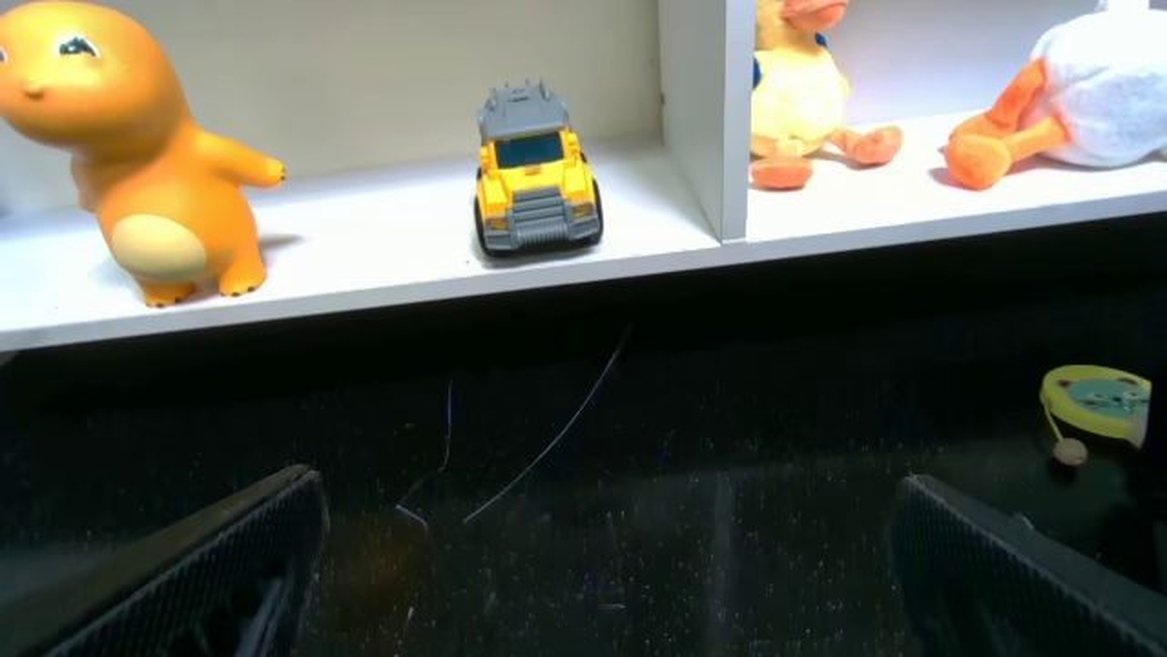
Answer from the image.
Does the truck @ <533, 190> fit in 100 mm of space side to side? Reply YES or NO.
YES
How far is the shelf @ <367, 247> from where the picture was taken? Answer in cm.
33 cm
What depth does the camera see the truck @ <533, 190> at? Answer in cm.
28 cm
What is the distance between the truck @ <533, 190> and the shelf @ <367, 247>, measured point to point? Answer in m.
0.11 m
